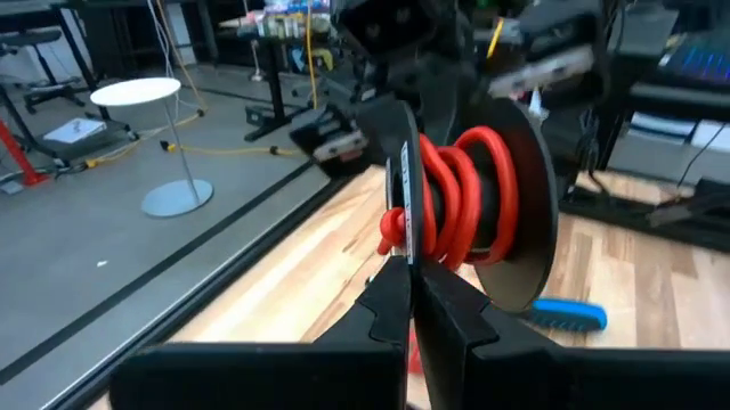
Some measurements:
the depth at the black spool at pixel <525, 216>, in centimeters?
roughly 11.2 centimeters
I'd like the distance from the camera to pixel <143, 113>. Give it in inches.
roughly 135.1 inches
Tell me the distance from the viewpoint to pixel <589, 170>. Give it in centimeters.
roughly 58.5 centimeters
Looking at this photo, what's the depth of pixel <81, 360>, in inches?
roughly 52.0 inches
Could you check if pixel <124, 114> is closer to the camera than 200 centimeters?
no
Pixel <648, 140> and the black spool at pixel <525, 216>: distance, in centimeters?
roughly 320.5 centimeters
